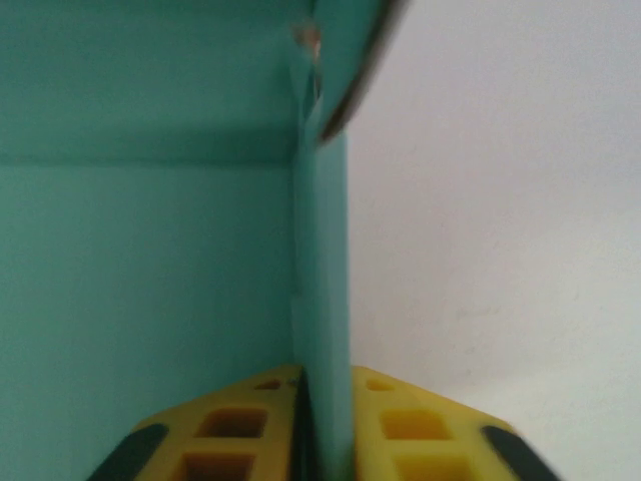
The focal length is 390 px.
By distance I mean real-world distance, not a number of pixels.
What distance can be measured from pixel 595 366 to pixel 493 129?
0.262 ft

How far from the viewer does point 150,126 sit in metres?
0.093

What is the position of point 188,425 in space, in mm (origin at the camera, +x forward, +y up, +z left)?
(65, -31, 22)

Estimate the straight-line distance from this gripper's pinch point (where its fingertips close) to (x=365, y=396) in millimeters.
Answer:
21

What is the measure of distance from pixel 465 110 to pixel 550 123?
29mm

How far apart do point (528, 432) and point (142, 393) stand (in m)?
0.109

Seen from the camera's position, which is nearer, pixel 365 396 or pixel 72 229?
pixel 365 396

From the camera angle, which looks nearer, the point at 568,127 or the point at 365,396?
the point at 365,396

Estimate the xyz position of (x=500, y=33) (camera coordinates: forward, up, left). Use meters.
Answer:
(0.116, 0.062, -0.053)

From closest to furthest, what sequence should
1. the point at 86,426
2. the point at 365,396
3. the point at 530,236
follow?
the point at 365,396, the point at 86,426, the point at 530,236

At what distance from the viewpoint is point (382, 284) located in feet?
0.347

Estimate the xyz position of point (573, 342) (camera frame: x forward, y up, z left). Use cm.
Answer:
(11.9, -3.1, -7.7)

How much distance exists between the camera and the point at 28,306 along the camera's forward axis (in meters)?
0.095

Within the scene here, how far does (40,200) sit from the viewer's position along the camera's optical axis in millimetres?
95

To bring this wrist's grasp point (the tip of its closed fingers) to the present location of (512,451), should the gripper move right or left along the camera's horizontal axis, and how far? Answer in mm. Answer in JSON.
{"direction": "right", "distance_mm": 27}

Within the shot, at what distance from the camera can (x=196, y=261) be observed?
3.92 inches

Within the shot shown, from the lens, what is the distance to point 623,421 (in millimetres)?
122

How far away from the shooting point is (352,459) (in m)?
0.064

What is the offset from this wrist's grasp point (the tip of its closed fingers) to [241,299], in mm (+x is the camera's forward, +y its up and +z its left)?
(7, 20, 22)

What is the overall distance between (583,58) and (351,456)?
0.440ft

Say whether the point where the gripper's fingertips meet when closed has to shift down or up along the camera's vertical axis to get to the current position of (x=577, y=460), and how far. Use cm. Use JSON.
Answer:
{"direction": "down", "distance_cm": 3.2}

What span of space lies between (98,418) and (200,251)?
48mm

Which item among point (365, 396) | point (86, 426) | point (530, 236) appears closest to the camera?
point (365, 396)

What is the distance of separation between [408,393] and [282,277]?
4.2cm

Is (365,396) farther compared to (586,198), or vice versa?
(586,198)

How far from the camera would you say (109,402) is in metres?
0.097

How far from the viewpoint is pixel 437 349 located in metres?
0.109
